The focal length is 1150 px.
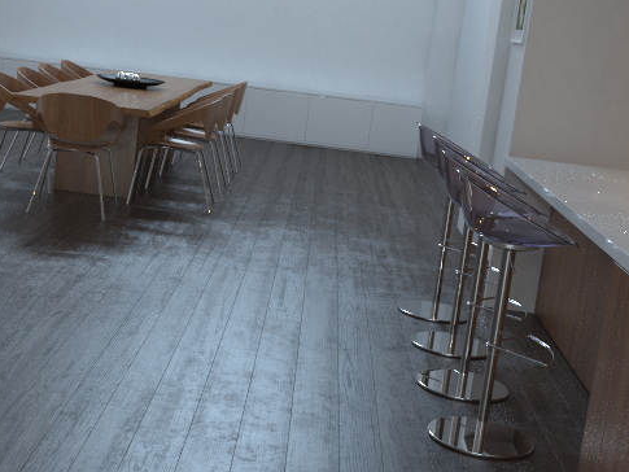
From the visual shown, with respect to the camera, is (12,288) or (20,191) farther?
(20,191)

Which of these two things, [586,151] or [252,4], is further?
[252,4]

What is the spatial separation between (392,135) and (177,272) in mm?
7387

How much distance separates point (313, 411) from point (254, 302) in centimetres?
159

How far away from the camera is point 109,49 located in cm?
1384

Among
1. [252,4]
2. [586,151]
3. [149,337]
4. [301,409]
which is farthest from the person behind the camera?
[252,4]

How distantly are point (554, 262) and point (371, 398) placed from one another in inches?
74.7

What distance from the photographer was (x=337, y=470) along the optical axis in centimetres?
396

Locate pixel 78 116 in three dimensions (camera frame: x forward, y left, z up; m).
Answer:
(7.51, 1.56, 0.79)

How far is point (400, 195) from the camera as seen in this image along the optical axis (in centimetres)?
1054

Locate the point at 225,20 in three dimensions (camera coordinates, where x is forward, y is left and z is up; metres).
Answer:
(13.75, 1.08, 2.60)

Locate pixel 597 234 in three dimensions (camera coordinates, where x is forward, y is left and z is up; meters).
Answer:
(4.27, -1.02, 0.01)

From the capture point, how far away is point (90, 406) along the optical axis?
422 centimetres

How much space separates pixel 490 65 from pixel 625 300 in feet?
16.0

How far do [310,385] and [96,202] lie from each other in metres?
3.88

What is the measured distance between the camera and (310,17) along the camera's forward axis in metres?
13.7

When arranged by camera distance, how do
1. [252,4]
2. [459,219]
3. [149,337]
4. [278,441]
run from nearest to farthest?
[278,441] → [149,337] → [459,219] → [252,4]

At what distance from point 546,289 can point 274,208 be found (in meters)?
3.11

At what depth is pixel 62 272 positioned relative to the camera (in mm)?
6119

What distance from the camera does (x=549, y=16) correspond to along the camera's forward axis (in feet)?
25.0

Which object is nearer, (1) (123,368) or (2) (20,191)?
(1) (123,368)

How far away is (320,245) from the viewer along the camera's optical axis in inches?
306

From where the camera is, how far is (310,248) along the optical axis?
7.63m
